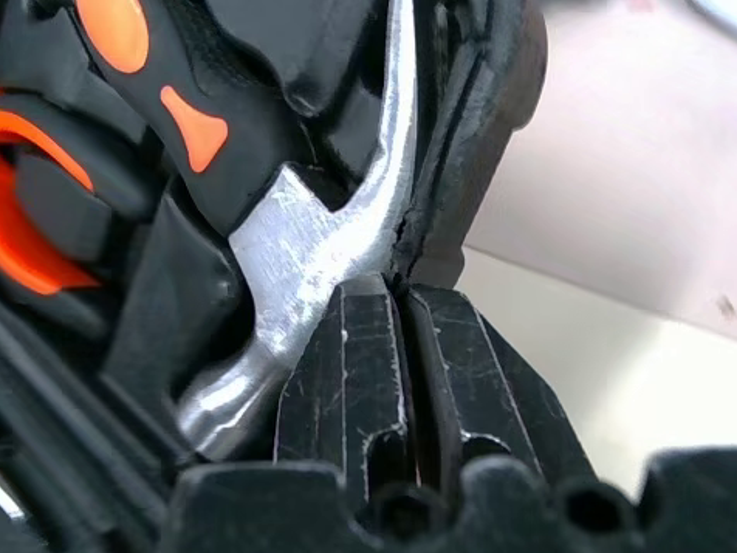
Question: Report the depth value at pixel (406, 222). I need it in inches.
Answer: Close to 4.2 in.

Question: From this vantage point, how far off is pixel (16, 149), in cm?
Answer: Roughly 17.9 cm from the viewpoint.

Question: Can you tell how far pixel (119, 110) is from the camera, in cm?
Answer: Roughly 15.1 cm.

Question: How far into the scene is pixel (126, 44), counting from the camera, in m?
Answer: Roughly 0.132 m from the viewpoint.

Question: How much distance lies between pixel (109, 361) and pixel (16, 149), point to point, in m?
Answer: Around 0.074 m, point to point.

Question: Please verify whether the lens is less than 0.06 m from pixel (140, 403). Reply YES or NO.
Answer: NO

